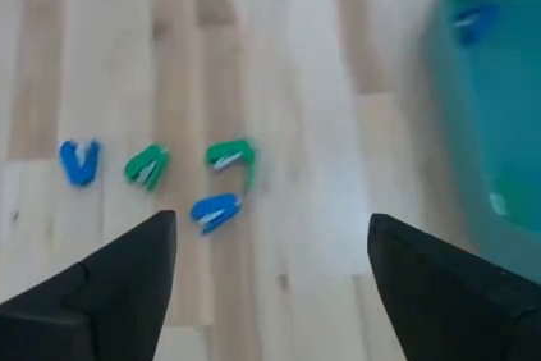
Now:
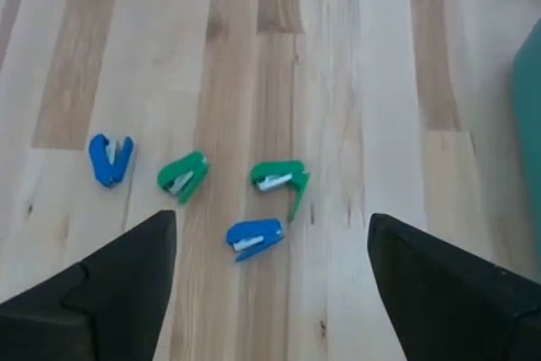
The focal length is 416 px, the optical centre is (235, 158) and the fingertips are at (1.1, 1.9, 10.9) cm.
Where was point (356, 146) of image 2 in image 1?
[296, 118]
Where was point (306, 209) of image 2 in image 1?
[258, 179]
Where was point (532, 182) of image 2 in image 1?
[447, 130]
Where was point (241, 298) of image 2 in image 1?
[211, 265]
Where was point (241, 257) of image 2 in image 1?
[206, 230]
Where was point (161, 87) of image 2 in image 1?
[117, 90]
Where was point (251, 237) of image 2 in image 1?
[213, 212]
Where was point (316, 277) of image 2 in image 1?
[274, 237]
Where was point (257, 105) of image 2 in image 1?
[205, 94]
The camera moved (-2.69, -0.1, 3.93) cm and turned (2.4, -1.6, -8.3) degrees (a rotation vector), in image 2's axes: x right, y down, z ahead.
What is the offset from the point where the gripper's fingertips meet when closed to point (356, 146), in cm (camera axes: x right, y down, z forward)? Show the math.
Same point in image 1: (296, 118)
Lens distortion: small
Corrected for the turn = (296, 118) rotated by (-2.4, 1.6, 8.3) degrees = (312, 145)
Parallax in x = 312 - 356 = -44 px
Pixels from centre = 312 - 235 = 77 px
Depth = (focal length * move right - pixels from centre * move ahead) / parallax = (416 * (-2.69) - 77 * 3.93) / (-44) = (-1119.04 - 302.61) / (-44) = -1421.65 / (-44) = 32.3 cm
Right of the camera = (x - centre x) * depth / focal length = (356 - 235) * 32.3 / 416 = 9.4 cm
Down from the camera = (y - centre y) * depth / focal length = (146 - 158) * 32.3 / 416 = -0.9 cm
From the fingertips = (right, down, depth) - fingertips = (9.4, -0.9, 32.3) - (1.1, 1.9, 10.9) = (8.3, -2.8, 21.4) cm
Between the fingers? no
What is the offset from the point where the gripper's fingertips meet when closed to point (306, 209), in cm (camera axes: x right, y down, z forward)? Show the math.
Same point in image 1: (258, 179)
Lens distortion: small
Corrected for the turn = (258, 179) rotated by (-2.4, 1.6, 8.3) degrees = (265, 200)
Parallax in x = 265 - 306 = -41 px
Pixels from centre = 265 - 235 = 30 px
Depth = (focal length * move right - pixels from centre * move ahead) / parallax = (416 * (-2.69) - 30 * 3.93) / (-41) = (-1119.04 - 117.9) / (-41) = -1236.94 / (-41) = 30.2 cm
Right of the camera = (x - centre x) * depth / focal length = (306 - 235) * 30.2 / 416 = 5.2 cm
Down from the camera = (y - centre y) * depth / focal length = (209 - 158) * 30.2 / 416 = 3.7 cm
From the fingertips = (right, down, depth) - fingertips = (5.2, 3.7, 30.2) - (1.1, 1.9, 10.9) = (4.1, 1.8, 19.3) cm
Between the fingers? no
